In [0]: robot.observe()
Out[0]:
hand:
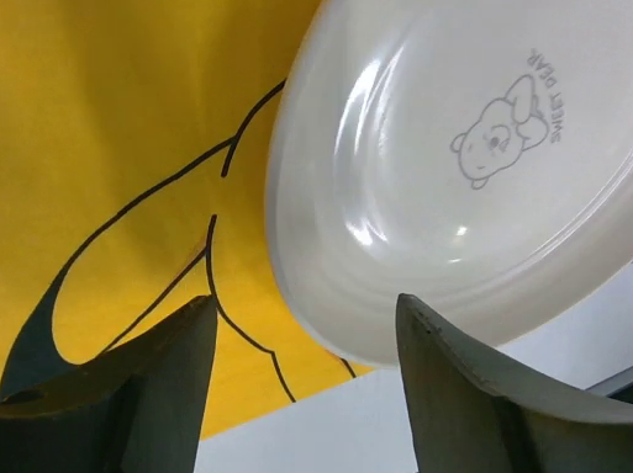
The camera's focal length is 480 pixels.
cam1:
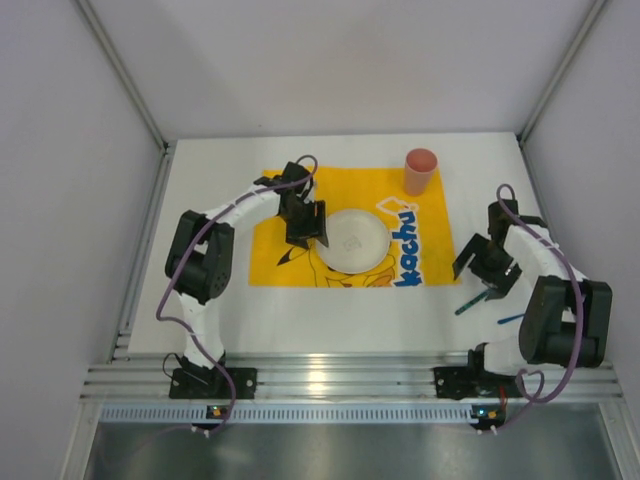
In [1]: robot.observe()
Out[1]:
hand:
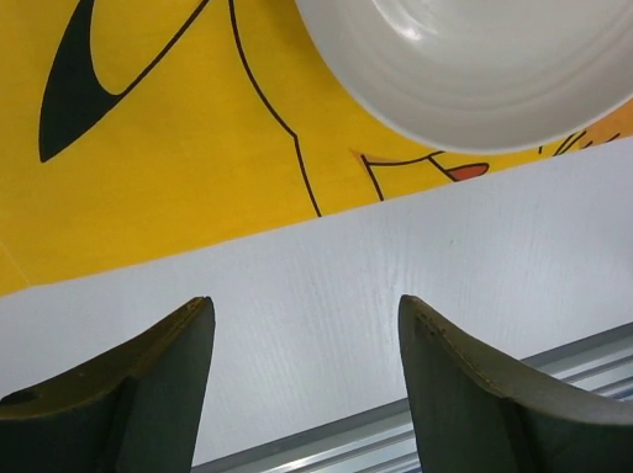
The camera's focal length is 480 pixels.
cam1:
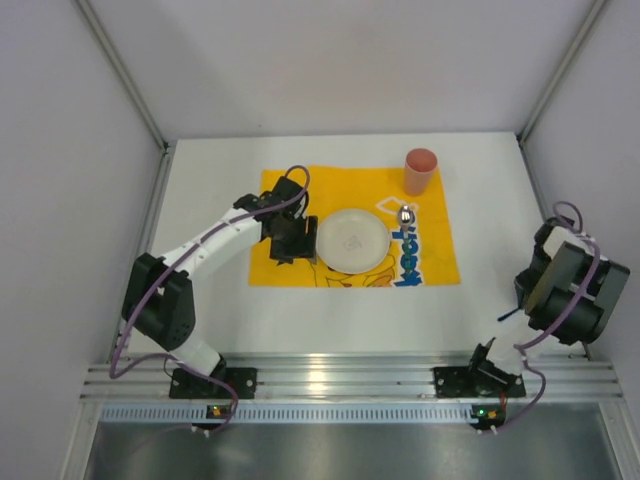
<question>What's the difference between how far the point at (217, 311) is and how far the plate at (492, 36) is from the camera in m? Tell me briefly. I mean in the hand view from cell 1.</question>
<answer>Just about 0.044 m.</answer>
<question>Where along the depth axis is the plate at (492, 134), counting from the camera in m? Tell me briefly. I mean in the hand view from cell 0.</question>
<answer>It's roughly 0.175 m from the lens.</answer>
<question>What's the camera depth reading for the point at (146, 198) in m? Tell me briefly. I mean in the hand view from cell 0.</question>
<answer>Close to 0.138 m.</answer>
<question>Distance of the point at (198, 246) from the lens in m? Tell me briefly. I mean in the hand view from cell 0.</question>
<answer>The depth is 0.155 m.</answer>
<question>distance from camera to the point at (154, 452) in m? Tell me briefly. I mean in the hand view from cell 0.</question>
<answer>Around 0.088 m.</answer>
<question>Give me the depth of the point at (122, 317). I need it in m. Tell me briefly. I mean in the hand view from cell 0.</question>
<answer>The point at (122, 317) sits about 0.160 m away.</answer>
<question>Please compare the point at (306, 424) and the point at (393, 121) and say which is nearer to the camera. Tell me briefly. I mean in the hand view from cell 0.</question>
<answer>Should be the point at (393, 121).</answer>
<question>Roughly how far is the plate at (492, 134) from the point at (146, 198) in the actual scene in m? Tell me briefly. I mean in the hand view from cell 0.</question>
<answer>Looks like 0.121 m.</answer>
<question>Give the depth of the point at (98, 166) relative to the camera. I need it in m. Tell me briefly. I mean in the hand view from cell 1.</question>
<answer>0.198 m from the camera.</answer>
